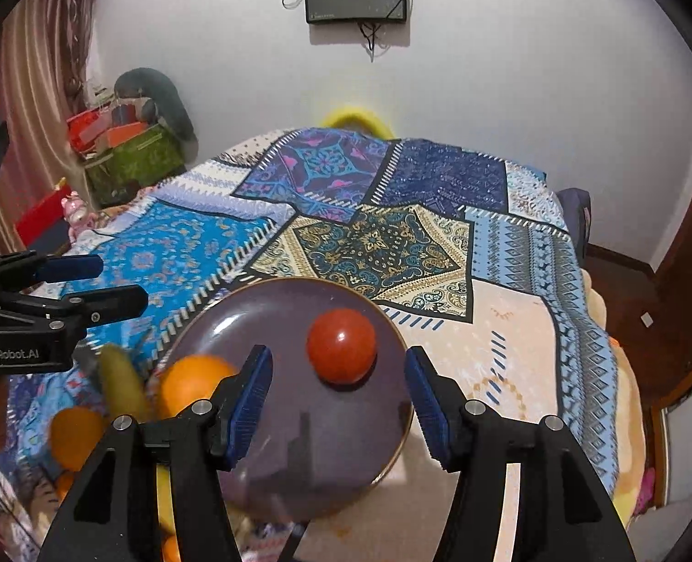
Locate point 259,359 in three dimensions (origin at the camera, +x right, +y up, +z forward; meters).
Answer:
(-0.032, -0.029, 0.098)

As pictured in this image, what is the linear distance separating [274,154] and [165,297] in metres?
0.307

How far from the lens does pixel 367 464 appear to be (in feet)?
0.468

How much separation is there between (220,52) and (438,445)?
5.056 ft

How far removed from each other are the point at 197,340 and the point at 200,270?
9.5cm

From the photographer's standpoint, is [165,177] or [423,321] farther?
[165,177]

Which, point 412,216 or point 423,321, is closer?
point 423,321

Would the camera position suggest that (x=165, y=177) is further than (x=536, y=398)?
Yes

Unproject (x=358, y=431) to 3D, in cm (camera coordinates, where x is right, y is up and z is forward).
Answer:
(0.9, -9.6, 16.3)

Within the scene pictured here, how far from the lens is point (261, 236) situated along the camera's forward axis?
0.328 m

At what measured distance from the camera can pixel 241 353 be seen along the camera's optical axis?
0.211 metres

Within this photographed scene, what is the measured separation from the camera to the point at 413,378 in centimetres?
10.1

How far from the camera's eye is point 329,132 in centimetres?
50.9

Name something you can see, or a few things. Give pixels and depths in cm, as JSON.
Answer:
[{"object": "red tomato", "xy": [342, 347], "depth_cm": 17.2}, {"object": "dark purple plate", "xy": [271, 329], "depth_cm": 22.4}, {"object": "green bag", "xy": [129, 155], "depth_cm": 96.5}]

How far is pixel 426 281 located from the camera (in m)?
0.281

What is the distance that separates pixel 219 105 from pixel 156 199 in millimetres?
1087

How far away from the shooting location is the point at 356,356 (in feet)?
0.564

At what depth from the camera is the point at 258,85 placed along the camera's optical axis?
3.396 ft
